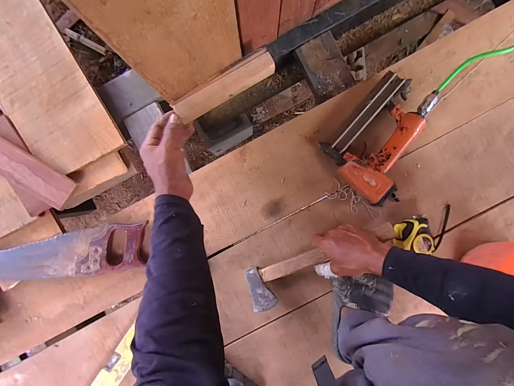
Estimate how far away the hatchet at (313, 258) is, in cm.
49.1
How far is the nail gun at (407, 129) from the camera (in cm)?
50.3
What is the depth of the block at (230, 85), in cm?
39.9
